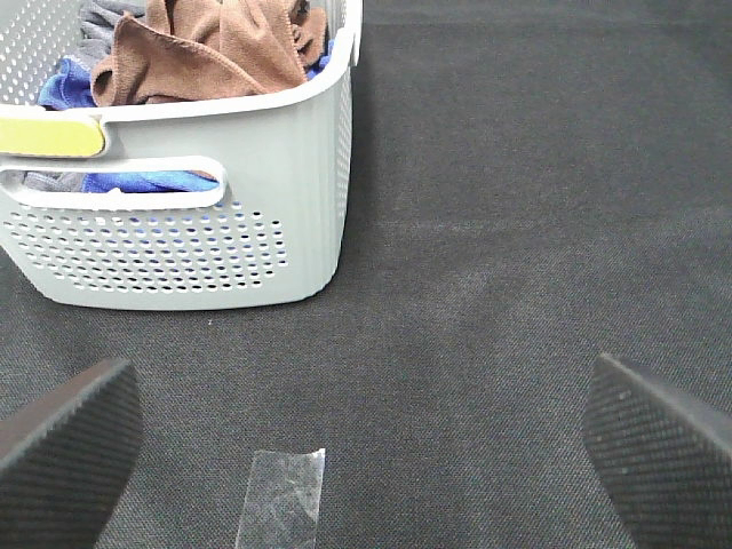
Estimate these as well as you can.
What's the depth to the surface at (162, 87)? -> Approx. 43.6 centimeters
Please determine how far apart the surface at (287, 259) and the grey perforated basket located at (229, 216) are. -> Approx. 5.7 centimeters
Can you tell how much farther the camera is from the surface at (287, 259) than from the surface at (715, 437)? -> Approx. 28.5 centimeters
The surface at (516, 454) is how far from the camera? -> Approx. 34.8 centimeters
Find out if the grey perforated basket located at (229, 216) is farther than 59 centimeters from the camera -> No
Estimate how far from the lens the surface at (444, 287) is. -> Approx. 42.8 centimeters
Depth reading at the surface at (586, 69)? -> Approx. 61.3 centimeters
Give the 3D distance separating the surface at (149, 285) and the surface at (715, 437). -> Approx. 35.0 centimeters
